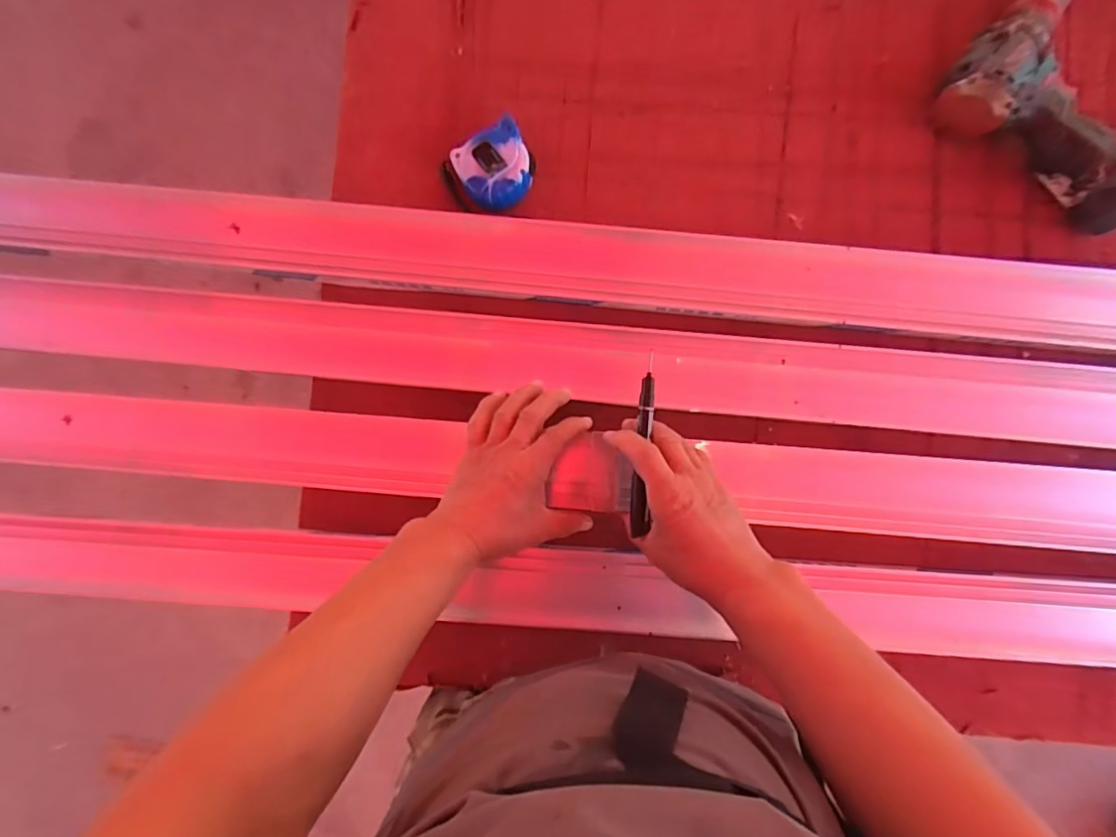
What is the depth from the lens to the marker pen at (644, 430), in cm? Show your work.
Opposite edges: (650, 357), (642, 538)
Actual span across the view: about 14.4 cm
Span in pixels = sqrt((650 - 642)^2 + (538 - 357)^2) = 181 px
Focal length: about 560 px
Distance = focal length * actual span / span in pixels = 560 * 14.4 / 181 = 44.6 cm
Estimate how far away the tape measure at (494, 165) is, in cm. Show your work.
Opposite edges: (455, 198), (530, 151)
Actual span across the view: about 8.5 cm
Span in pixels = sqrt((530 - 455)^2 + (198 - 151)^2) = 89 px
Distance = focal length * actual span / span in pixels = 560 * 8.5 / 89 = 53.5 cm
